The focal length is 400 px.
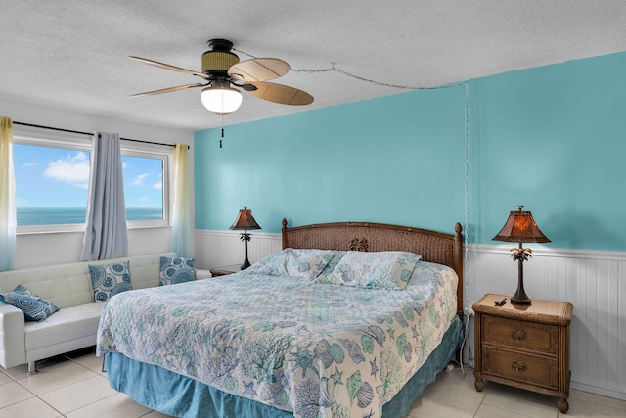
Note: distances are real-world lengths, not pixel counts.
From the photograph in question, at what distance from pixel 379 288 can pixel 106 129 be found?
3700 mm

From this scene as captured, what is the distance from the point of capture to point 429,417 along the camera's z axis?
2.64 metres

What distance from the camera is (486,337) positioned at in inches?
117

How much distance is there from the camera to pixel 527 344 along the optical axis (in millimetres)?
2799

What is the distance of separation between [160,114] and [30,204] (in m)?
1.66

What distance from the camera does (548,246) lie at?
10.3 feet

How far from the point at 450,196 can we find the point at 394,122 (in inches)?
35.6

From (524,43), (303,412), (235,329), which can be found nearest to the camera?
(303,412)

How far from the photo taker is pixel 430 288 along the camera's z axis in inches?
120

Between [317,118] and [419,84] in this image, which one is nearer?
[419,84]

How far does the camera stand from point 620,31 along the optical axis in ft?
8.20

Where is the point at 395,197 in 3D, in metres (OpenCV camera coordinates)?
(0.81, -0.11, 3.89)

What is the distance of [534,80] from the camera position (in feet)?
10.4

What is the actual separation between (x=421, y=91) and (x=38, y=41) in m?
3.02

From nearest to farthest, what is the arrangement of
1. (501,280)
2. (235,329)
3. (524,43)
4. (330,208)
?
(235,329), (524,43), (501,280), (330,208)

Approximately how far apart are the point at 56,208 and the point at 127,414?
269 cm

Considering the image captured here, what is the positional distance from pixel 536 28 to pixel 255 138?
3303 mm

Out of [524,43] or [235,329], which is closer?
[235,329]

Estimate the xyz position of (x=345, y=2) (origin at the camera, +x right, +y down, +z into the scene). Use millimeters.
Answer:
(175, -1099, 2117)

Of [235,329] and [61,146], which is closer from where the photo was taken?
[235,329]

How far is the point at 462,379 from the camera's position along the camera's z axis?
3.22 metres

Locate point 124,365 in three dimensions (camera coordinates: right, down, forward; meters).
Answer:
(-1.34, 1.12, 2.84)

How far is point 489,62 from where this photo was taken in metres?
3.04
